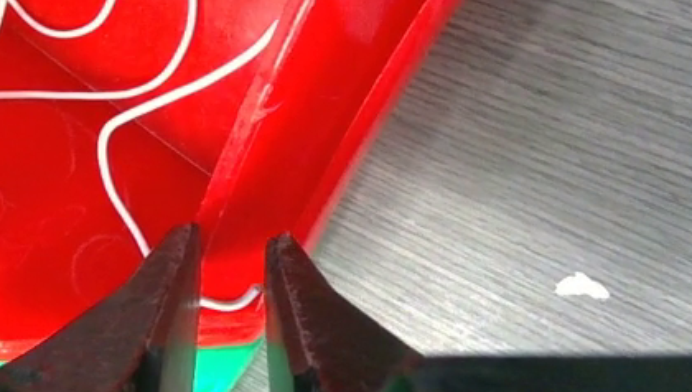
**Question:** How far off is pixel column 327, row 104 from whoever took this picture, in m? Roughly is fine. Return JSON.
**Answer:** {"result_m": 0.13}

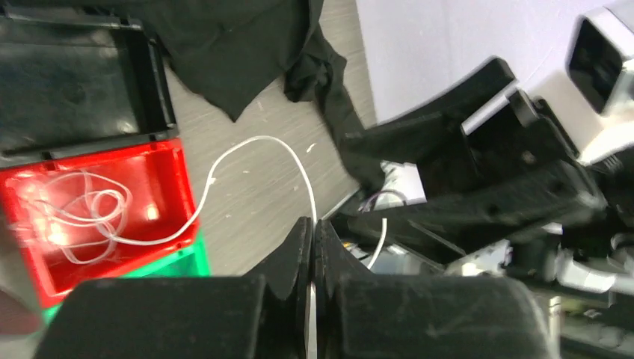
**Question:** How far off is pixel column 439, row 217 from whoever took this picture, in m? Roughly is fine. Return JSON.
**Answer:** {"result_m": 0.18}

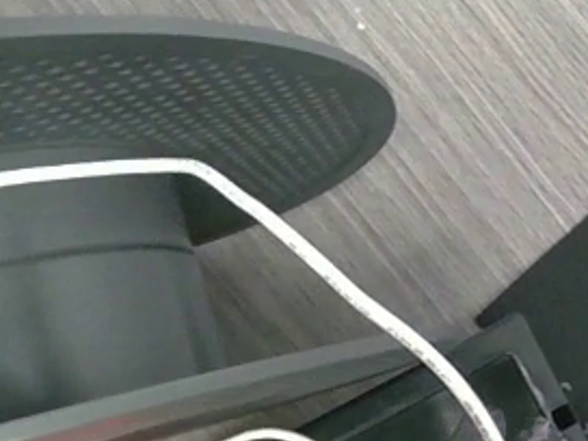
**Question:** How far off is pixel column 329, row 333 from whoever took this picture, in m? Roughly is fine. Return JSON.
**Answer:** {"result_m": 0.35}

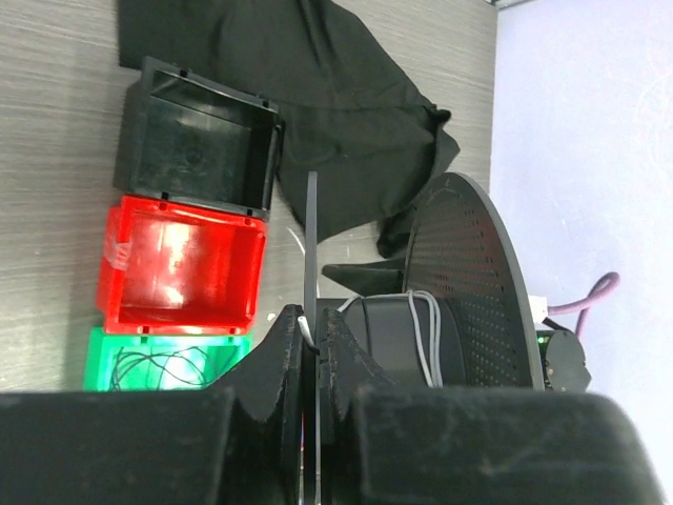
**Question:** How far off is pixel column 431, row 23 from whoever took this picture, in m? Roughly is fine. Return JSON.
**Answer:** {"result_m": 0.75}

